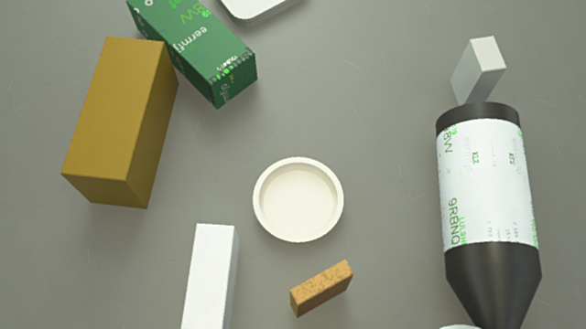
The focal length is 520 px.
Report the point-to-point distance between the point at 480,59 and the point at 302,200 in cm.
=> 18.1
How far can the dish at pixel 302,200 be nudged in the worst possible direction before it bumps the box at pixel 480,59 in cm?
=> 13.4
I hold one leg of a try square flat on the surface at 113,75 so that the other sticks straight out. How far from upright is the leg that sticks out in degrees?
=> 0
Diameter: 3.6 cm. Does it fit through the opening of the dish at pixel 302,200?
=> yes
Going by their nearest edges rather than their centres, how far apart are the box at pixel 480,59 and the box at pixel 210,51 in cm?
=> 17.6
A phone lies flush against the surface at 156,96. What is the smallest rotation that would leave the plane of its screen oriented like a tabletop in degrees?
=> 90
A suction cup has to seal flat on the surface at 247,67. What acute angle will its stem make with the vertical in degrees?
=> 90
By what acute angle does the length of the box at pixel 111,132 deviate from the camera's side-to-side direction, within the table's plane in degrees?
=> 83
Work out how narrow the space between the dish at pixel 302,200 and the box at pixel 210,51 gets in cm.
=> 7.8
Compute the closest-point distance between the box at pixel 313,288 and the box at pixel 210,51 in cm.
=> 18.1
